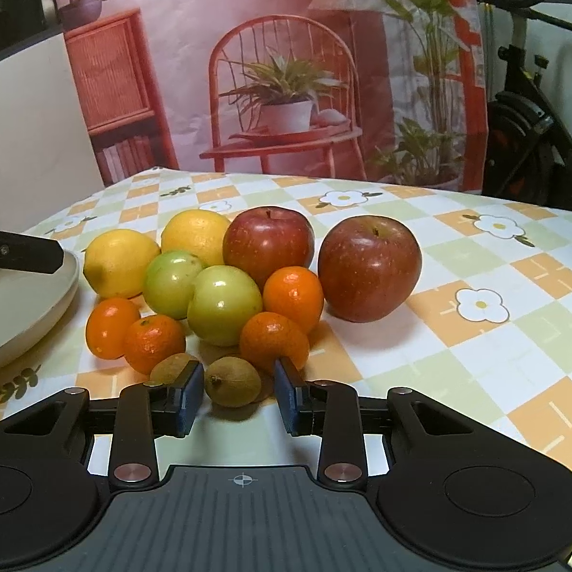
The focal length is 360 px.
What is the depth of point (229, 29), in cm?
73.6
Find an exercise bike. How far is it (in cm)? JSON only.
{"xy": [536, 164], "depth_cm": 81.9}
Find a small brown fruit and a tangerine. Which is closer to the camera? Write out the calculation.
Small brown fruit: pixel (232, 380), depth: about 16.6 cm
Tangerine: pixel (293, 293), depth: about 19.7 cm
Compare the depths: 16.6 < 19.7
Answer: small brown fruit
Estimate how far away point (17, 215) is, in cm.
119.2
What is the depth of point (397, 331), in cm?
20.0
